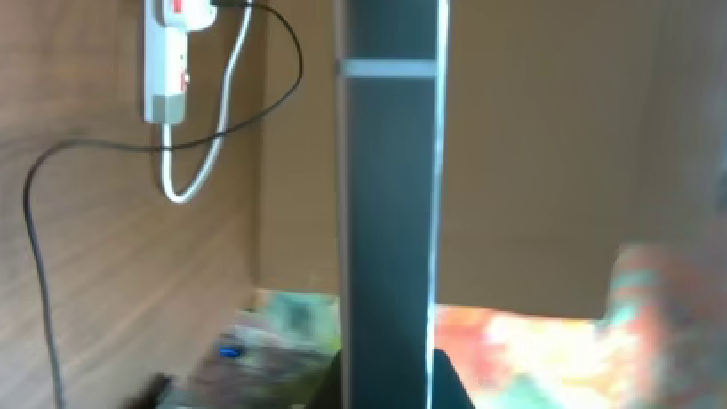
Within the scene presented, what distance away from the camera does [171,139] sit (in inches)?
26.19

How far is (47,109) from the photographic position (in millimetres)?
451

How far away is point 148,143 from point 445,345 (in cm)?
240.7

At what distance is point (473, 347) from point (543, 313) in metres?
1.823

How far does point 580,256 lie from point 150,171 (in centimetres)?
74.6

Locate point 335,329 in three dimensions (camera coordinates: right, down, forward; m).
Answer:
(-0.127, 0.577, 2.714)

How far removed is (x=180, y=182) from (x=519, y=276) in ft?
2.065

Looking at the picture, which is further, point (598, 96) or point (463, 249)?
point (463, 249)

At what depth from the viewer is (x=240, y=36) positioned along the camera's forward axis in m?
0.835

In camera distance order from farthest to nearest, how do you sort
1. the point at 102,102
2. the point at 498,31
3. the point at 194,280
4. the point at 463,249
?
1. the point at 463,249
2. the point at 498,31
3. the point at 194,280
4. the point at 102,102

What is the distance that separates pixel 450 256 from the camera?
104.9cm

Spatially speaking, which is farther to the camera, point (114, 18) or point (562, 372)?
point (562, 372)

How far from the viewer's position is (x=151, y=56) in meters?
0.583

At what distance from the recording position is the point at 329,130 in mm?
1002

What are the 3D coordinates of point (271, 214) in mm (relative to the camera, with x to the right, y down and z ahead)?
(-167, 17, 1068)

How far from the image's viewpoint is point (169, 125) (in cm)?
61.9

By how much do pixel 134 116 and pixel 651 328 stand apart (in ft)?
8.931

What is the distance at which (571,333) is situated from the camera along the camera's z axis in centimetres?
273.9

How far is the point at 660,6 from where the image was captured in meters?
0.882

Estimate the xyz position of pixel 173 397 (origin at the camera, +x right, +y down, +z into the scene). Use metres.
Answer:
(-0.231, 0.234, 0.725)

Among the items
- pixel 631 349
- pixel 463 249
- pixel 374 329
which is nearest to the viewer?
pixel 374 329
